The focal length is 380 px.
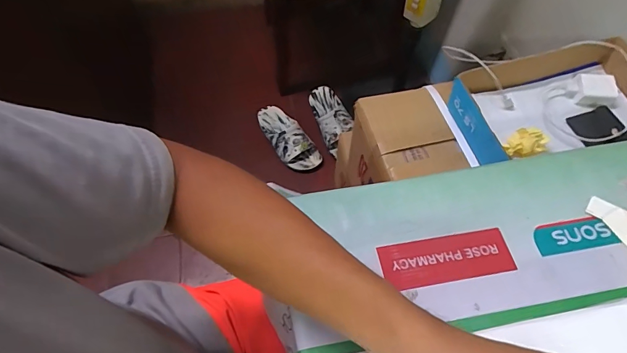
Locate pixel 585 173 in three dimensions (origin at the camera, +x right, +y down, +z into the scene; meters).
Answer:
(0.296, -0.003, 0.412)

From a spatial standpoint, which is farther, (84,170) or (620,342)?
(620,342)

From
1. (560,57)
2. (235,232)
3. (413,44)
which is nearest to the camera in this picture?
(235,232)

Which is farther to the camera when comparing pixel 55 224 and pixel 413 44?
pixel 413 44

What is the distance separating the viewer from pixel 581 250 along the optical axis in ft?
1.205

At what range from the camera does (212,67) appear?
1.754 meters

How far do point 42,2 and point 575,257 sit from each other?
95.6cm

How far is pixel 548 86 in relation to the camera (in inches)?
25.69

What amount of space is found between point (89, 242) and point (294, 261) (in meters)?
0.134

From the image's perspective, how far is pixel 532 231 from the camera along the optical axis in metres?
0.375

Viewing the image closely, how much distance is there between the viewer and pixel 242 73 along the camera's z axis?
1.758m

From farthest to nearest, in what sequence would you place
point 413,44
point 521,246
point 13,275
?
point 413,44, point 521,246, point 13,275

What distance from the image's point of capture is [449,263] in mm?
358

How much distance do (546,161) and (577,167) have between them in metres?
0.031

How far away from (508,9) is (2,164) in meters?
1.014

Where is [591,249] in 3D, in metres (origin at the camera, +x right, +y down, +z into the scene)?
(0.269, 0.071, 0.368)

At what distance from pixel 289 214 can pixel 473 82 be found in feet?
1.577

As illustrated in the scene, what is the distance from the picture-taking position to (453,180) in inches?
16.05

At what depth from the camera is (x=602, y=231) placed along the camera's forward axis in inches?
14.90

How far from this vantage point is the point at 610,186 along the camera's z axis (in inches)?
15.92

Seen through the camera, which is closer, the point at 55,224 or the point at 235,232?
the point at 55,224

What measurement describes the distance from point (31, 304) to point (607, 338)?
14.80 inches

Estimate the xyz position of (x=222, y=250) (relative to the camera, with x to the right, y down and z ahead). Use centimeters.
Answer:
(-6.7, 5.5, 27.9)
